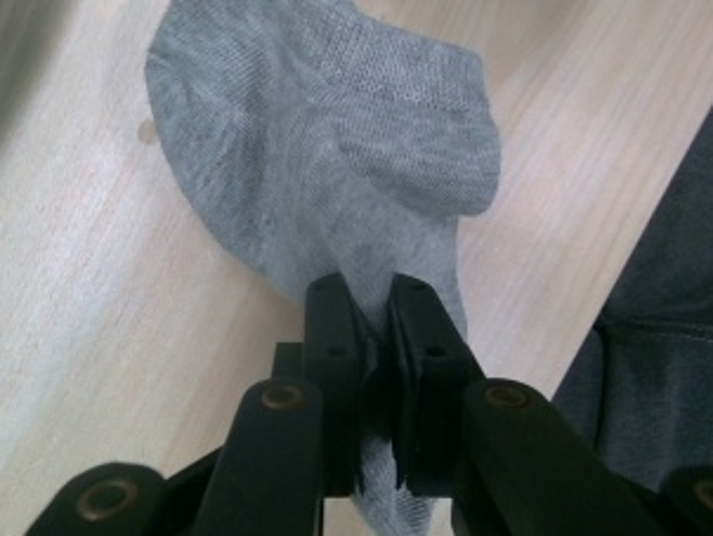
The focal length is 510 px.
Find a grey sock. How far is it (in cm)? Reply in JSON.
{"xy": [329, 133], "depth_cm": 10.2}
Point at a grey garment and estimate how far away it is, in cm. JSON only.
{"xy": [645, 397], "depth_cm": 27.1}
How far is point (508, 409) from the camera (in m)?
0.069
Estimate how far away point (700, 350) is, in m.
0.270
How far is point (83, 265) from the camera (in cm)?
14.0
